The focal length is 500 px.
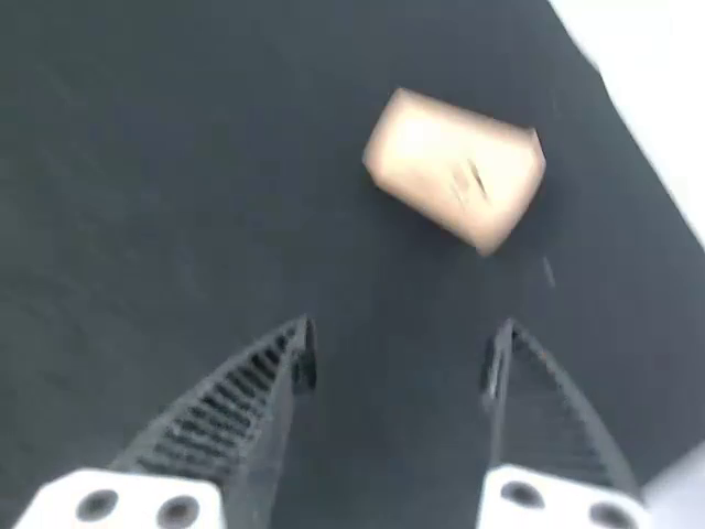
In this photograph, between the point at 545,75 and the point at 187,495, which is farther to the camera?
the point at 545,75

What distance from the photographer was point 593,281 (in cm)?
35.6

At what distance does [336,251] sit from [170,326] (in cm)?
11.0

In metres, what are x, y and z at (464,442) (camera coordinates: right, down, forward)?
(0.076, 0.121, 0.325)

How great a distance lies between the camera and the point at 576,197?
0.359 m

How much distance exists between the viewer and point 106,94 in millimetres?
302

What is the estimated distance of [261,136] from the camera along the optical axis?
0.318 metres

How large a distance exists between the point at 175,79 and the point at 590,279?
1.015ft

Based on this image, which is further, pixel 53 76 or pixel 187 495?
pixel 53 76

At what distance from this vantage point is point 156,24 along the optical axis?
311 millimetres

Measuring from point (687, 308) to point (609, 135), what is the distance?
0.140 metres

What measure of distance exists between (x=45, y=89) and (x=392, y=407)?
28.4cm

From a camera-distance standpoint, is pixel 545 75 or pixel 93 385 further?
pixel 545 75

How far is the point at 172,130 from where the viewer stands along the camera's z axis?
30.8 cm

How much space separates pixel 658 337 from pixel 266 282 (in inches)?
11.14

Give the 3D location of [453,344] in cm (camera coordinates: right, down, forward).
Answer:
(7.0, 5.8, 32.9)

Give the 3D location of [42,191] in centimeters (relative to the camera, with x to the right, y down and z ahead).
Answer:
(-17.6, -3.7, 29.0)

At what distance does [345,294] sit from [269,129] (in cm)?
11.6

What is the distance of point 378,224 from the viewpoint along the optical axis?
32.6 cm

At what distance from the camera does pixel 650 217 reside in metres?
0.370

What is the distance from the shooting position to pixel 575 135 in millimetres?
364

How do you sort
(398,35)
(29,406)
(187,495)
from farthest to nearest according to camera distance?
1. (398,35)
2. (29,406)
3. (187,495)

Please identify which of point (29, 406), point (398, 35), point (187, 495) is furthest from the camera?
point (398, 35)
